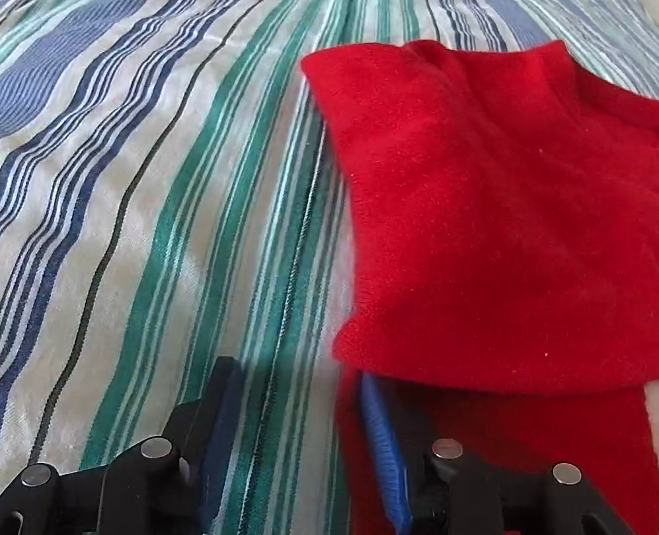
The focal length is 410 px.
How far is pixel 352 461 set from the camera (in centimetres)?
9.4

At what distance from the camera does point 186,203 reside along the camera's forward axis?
4.98 inches

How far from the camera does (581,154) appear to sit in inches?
7.06

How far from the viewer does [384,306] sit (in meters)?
0.11

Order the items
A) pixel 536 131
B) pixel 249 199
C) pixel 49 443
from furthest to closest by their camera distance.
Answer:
pixel 536 131
pixel 249 199
pixel 49 443

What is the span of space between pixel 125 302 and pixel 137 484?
5.9cm

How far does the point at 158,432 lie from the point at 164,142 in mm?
104

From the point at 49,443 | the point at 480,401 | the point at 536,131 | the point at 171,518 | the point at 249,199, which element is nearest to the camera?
the point at 171,518

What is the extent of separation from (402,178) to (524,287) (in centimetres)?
5.3

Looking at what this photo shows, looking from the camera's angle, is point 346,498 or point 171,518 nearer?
point 171,518

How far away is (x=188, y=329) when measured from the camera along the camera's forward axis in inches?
4.13

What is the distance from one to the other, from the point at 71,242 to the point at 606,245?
200mm

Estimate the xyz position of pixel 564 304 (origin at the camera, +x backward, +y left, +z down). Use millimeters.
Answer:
(-119, -78, 12)

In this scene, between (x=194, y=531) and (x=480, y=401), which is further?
(x=480, y=401)

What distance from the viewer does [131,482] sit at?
5.9 centimetres

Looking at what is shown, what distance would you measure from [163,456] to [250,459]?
29mm

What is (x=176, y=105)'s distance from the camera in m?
0.15

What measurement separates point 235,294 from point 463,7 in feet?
1.09

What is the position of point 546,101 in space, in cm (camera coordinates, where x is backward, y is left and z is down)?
(-19.2, -12.2, -9.1)

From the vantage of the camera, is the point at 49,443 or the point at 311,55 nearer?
the point at 49,443

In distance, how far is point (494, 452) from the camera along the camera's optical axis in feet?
0.32

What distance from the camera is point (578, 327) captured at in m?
0.12

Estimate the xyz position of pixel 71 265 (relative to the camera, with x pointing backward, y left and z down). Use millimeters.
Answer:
(-106, 77, -1)
